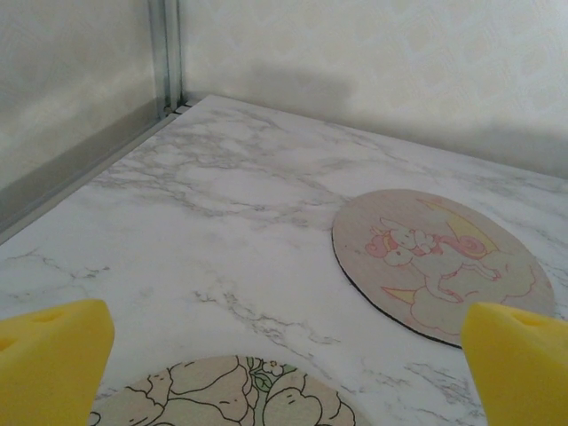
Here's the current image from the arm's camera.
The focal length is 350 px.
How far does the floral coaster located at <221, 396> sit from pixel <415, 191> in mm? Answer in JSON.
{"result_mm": 277}
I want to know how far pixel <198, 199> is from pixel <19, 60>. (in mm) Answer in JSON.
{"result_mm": 184}
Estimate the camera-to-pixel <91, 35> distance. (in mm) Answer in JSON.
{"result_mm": 350}
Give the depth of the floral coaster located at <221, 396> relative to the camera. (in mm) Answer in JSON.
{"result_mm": 180}
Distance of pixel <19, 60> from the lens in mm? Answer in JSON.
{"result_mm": 285}
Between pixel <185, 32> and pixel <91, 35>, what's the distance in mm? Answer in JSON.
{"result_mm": 148}
